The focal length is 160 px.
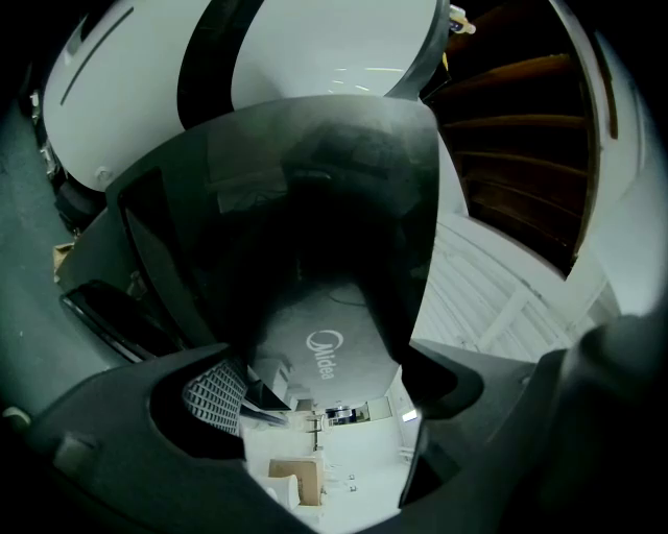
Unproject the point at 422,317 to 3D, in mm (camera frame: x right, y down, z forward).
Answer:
(1992, 1150, 3079)

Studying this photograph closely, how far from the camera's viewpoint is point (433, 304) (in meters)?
2.658

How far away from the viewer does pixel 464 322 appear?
1844mm

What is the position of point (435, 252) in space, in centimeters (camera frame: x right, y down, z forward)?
(185.4, -21.7, 249.5)

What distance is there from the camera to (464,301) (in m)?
1.855

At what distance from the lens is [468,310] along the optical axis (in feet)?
5.862

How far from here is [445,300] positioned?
91.06 inches

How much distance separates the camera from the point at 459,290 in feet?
6.419

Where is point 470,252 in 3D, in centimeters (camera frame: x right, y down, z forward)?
(186.0, -16.3, 170.8)

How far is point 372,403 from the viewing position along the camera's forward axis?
14.248 feet

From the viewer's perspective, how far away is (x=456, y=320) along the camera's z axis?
202.6cm

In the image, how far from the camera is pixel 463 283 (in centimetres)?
187.0
